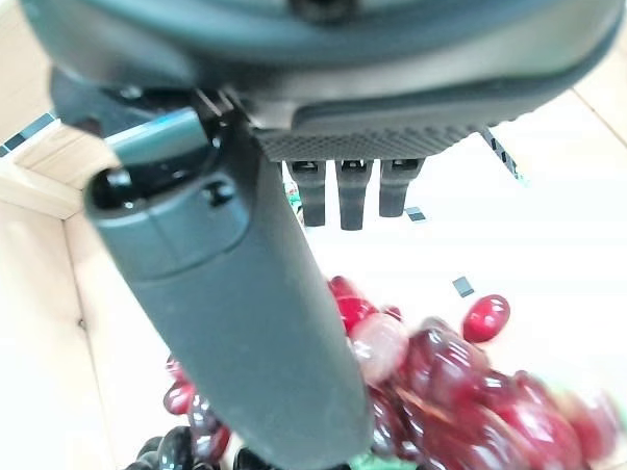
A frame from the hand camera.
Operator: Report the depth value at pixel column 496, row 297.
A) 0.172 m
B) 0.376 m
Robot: A) 0.172 m
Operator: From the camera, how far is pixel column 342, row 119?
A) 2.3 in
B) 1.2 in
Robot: A) 2.3 in
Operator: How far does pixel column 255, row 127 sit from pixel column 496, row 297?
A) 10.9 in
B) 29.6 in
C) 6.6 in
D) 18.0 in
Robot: C) 6.6 in
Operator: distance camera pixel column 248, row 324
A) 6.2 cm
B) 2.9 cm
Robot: A) 6.2 cm
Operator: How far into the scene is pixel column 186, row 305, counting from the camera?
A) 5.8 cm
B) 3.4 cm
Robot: A) 5.8 cm
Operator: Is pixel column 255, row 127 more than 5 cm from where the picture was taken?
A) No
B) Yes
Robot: B) Yes
